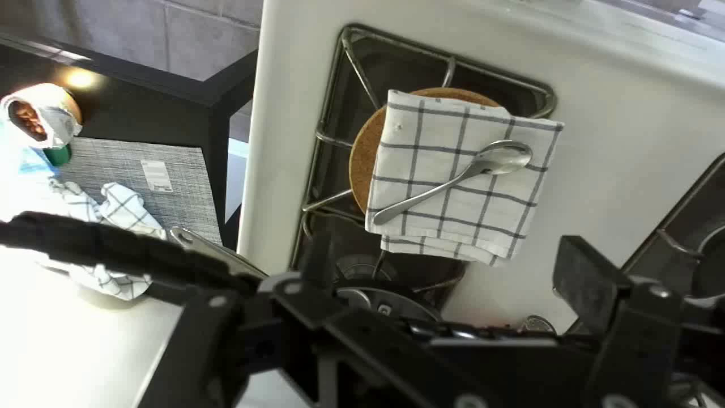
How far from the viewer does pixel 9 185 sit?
0.794m

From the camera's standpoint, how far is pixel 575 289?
5.68 inches

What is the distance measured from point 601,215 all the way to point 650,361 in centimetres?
43.4

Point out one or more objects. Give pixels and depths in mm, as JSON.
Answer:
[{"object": "round cork trivet", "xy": [368, 158], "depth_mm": 414}, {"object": "silver spoon", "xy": [499, 158], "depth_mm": 359}]

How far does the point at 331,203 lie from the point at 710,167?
1.303 feet

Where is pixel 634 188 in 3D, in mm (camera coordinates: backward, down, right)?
(-440, -18, 284)

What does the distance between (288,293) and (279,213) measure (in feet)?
1.407

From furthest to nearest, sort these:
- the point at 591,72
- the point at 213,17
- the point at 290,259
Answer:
the point at 213,17 > the point at 290,259 > the point at 591,72

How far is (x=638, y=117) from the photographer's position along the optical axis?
39.9 cm

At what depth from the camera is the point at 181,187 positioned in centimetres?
75.9

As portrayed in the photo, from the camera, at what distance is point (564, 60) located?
1.248 feet

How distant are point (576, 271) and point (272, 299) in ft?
0.340

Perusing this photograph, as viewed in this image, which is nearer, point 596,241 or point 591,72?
point 591,72

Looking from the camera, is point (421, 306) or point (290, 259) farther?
point (290, 259)

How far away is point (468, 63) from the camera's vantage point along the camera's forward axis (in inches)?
15.45

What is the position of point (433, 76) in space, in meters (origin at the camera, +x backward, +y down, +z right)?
(-0.411, -0.127, 0.067)

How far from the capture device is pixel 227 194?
2.901ft

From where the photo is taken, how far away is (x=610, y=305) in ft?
0.412
